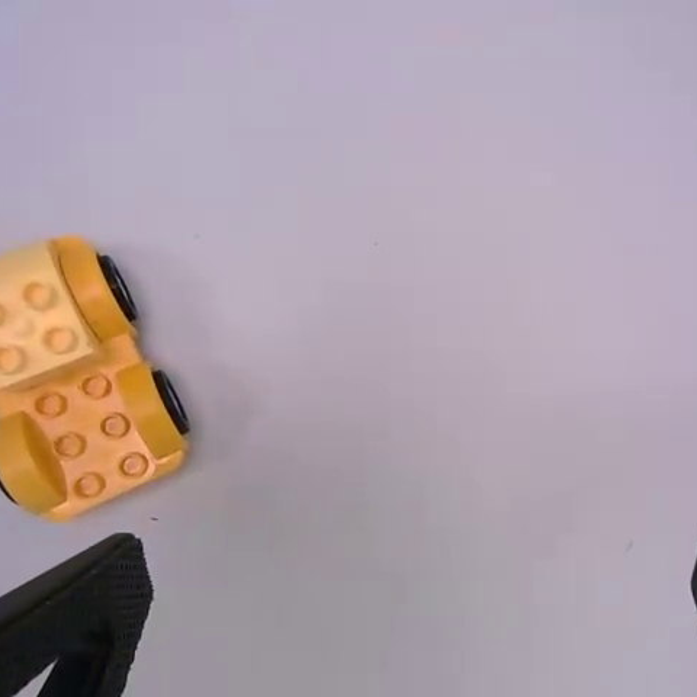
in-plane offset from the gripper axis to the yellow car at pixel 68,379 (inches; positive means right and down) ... (-4.9, 0.9)
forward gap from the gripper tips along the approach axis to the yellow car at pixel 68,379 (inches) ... 4.2
